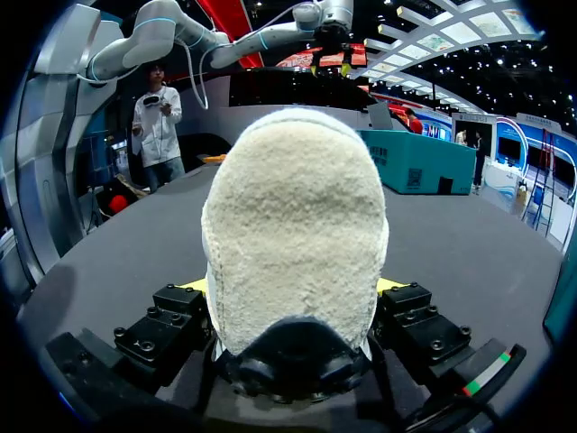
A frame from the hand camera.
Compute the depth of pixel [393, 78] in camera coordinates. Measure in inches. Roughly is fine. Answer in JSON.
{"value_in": 154}
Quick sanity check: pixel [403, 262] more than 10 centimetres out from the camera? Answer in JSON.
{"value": true}
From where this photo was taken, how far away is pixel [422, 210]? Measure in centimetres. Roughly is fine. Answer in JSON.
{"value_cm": 30}
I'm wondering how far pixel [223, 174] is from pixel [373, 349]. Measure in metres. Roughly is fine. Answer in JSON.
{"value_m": 0.10}
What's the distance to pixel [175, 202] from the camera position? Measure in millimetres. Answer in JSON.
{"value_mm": 339}
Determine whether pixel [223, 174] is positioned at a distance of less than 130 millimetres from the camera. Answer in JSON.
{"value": true}
